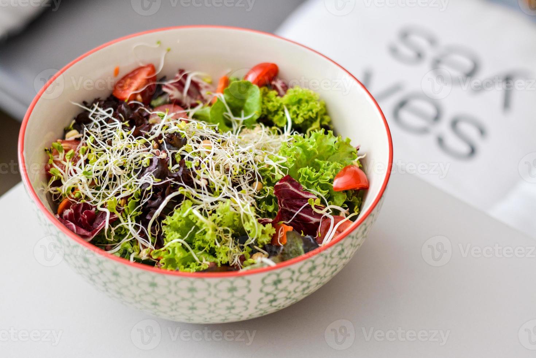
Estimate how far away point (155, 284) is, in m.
0.68
